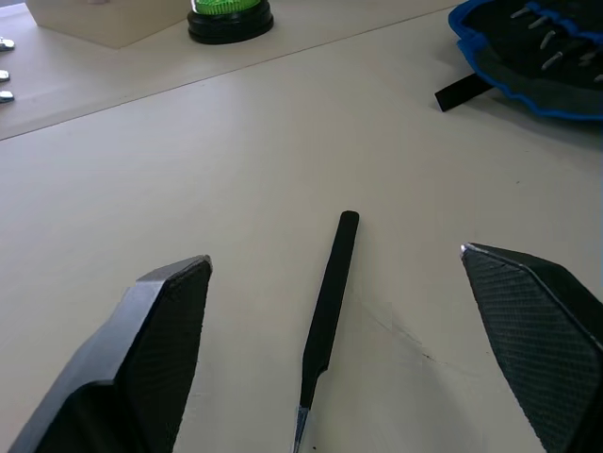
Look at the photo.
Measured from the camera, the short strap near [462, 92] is 26 cm away.
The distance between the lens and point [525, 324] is 7 cm.
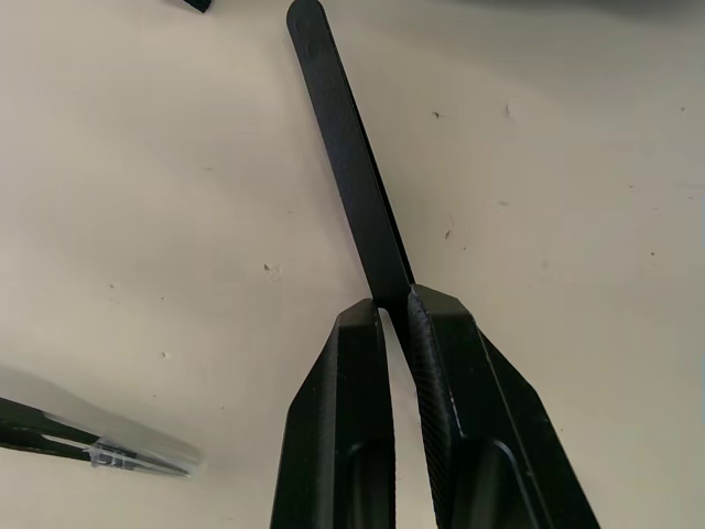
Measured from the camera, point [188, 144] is 11 cm away.
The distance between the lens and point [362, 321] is 8 cm.
